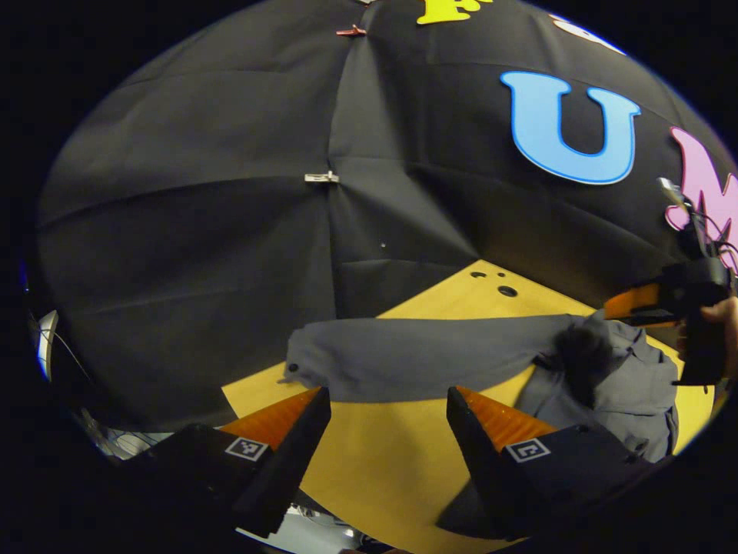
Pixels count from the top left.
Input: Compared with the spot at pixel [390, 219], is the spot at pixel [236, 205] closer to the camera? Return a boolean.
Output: True
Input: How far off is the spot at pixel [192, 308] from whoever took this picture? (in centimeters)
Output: 53.7 cm
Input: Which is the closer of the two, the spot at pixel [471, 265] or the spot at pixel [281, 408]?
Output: The spot at pixel [281, 408]
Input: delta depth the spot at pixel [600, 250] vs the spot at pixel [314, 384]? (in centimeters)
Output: 10.0 cm
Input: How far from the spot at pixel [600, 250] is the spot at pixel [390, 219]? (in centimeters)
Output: 59.2 cm
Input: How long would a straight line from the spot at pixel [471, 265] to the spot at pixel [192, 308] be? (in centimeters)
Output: 79.8 cm
